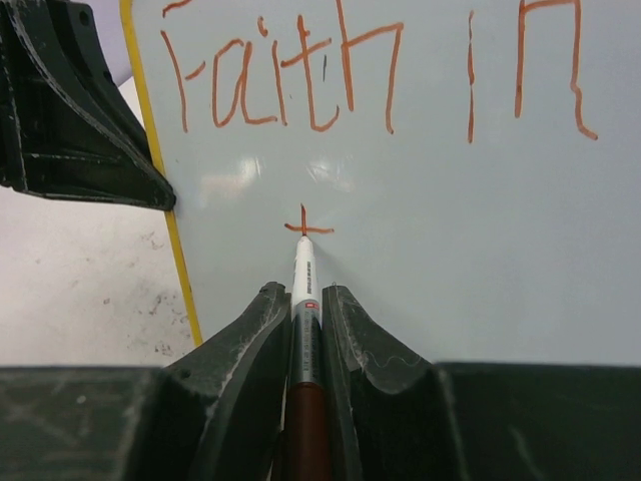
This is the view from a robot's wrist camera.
(1) Q: distance between the spot at pixel [496, 283] and the spot at pixel [430, 101]? (Unit: centimetres) Roughly is fine. Answer in JSON.
Solution: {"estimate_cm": 9}
(2) Estimate how far the spot at pixel [542, 347] lies from the spot at pixel [542, 190] in the physical scene. (Unit: centimetres) Roughly is fine. Answer in JSON.
Solution: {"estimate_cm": 8}
(3) Which is closer to where the photo was taken from, the spot at pixel [309, 210] or the spot at pixel [542, 190]? Answer in JSON.
Solution: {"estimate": "spot at pixel [542, 190]"}
(4) Quick one: depth of the spot at pixel [542, 347]? (Unit: centimetres) Roughly is fine. Answer in JSON.
Solution: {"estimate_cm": 22}
(5) In three-dimensional space, how far apart are the spot at pixel [452, 344] and the spot at pixel [309, 210]? (Unit: centimetres) Roughly is fine. Answer in JSON.
Solution: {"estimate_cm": 11}
